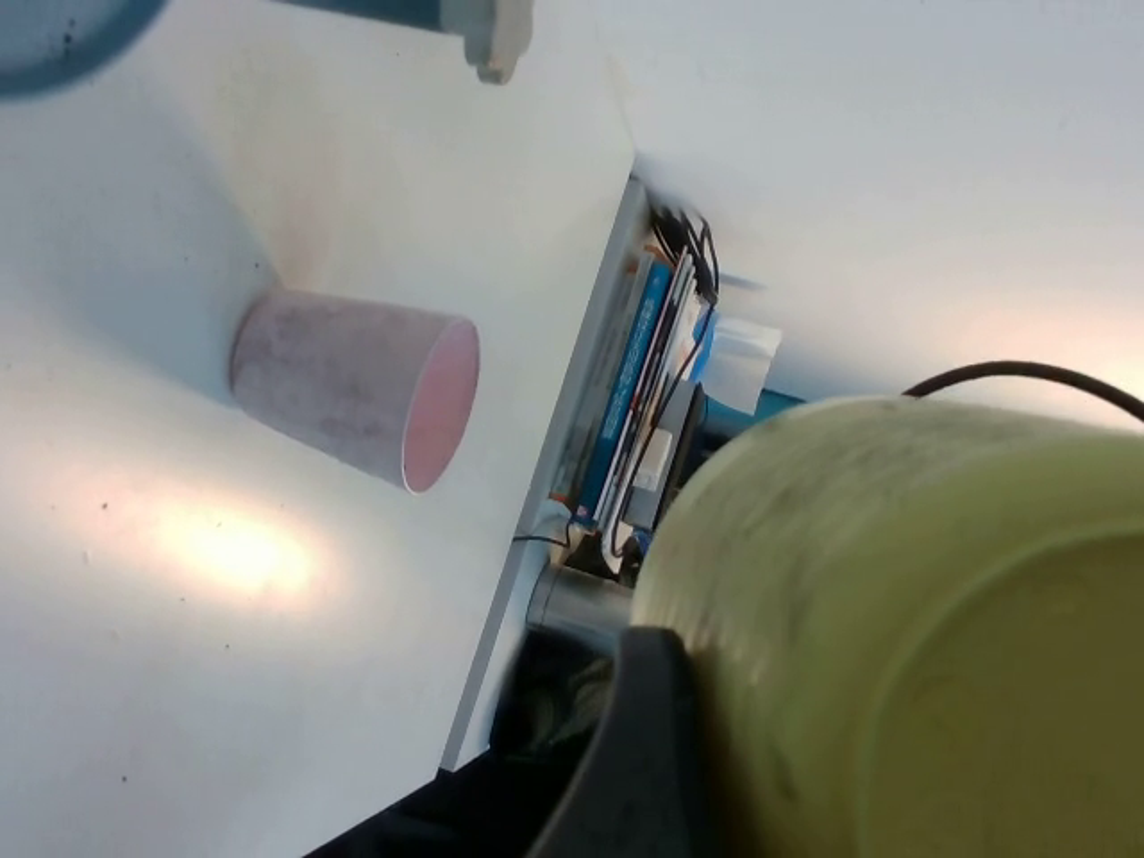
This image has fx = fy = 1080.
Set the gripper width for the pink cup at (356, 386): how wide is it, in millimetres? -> approx. 67 millimetres
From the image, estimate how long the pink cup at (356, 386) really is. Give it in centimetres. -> approx. 10.8 centimetres
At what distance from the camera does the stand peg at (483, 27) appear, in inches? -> approx. 9.8 inches
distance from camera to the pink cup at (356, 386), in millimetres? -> approx. 426 millimetres
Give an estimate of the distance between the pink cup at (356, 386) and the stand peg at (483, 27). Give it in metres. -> approx. 0.202 metres
